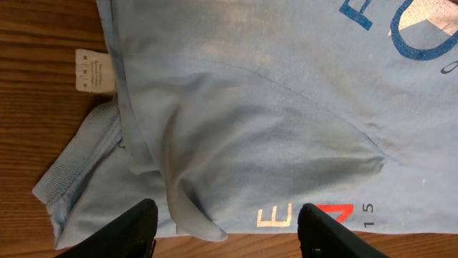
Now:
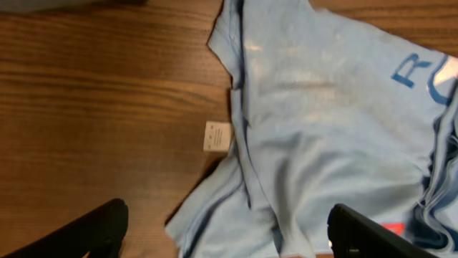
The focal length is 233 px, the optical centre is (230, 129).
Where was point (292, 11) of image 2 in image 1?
out of view
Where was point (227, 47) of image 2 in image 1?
out of view
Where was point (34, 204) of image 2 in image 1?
out of view
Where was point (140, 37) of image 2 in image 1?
out of view
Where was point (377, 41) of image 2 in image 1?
out of view
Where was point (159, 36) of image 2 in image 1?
out of view
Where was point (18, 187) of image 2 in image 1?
out of view
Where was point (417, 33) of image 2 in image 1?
out of view
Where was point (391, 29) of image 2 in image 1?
out of view
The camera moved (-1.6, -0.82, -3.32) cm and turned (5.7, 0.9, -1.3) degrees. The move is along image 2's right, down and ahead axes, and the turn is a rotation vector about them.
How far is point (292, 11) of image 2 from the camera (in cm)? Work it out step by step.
Match in image 1: out of view, so can't triangulate
Depth by eye ≈ 18.0 cm
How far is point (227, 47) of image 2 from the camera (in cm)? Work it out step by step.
Match in image 1: out of view, so can't triangulate
Depth by eye ≈ 17.9 cm
